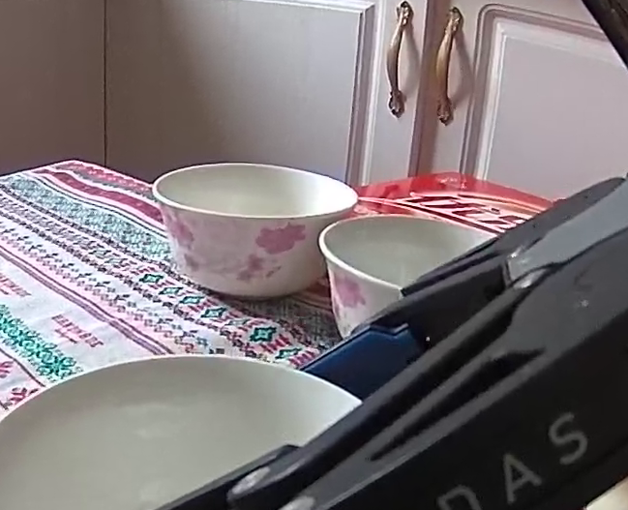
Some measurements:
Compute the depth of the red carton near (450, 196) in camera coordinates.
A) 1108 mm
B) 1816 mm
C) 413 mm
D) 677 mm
D
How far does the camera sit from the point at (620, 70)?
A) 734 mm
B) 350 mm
A
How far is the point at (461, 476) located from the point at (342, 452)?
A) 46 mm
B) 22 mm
B
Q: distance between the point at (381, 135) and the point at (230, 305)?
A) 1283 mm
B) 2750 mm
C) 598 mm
C
